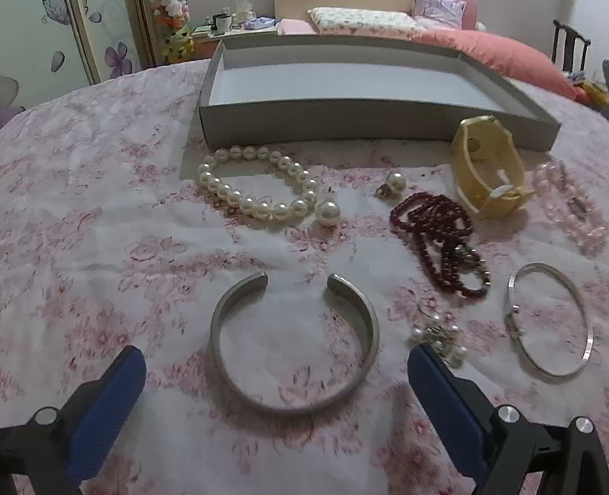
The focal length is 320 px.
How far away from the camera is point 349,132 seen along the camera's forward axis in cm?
21.2

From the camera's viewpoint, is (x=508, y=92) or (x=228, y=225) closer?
(x=228, y=225)

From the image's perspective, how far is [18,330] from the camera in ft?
0.377

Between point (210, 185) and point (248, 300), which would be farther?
point (210, 185)

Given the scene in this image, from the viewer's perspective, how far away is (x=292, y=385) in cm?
11.2

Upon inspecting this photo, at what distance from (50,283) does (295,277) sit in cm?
13.8

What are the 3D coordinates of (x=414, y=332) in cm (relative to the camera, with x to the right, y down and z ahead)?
(4.7, 3.5, 12.7)

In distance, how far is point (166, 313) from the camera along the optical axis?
129mm

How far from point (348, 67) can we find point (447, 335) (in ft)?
1.041

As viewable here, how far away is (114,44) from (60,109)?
1.430m

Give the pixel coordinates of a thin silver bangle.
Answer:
(548, 319)

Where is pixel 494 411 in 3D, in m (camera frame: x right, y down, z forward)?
(0.052, 0.043, 0.065)

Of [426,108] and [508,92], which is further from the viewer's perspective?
[508,92]

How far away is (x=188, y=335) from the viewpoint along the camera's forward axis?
124 millimetres

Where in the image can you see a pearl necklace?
(264, 188)

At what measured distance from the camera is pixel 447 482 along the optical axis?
8.6cm

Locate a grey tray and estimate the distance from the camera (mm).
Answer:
[331, 113], 198 mm

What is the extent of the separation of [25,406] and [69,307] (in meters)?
0.059

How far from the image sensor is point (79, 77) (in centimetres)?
97.7

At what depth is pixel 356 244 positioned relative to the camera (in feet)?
0.515

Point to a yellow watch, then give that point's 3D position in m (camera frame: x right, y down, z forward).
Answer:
[491, 167], at (0.145, -0.062, 0.209)

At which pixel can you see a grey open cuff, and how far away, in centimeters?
(295, 343), 12.4 centimeters
